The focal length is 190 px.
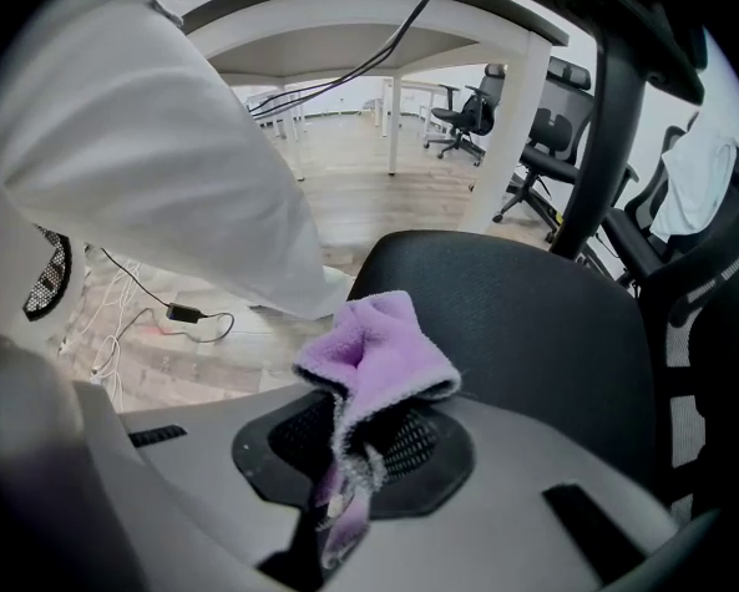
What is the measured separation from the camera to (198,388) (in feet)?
1.514

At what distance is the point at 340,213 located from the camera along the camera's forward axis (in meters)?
0.980

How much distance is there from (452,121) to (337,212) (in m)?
1.582

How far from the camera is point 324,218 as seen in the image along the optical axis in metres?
0.958

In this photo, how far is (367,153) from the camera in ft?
5.114

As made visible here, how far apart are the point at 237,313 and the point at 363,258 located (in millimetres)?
550

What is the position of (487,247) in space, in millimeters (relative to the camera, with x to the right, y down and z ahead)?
(111, -44, 158)

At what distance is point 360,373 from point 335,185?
1.372 m

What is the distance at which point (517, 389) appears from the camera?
0.104 m

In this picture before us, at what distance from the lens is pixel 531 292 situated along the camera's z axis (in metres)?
0.136

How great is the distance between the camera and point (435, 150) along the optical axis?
1.712 m

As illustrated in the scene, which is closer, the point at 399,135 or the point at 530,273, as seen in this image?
the point at 530,273

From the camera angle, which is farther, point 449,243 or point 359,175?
point 359,175

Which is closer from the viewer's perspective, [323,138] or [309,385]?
[309,385]

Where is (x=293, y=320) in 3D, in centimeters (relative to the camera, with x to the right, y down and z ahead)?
(-25.5, 8.6, 60.7)

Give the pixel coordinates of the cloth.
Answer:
(376,349)

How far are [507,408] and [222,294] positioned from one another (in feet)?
2.932

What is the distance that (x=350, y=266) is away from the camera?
778 mm
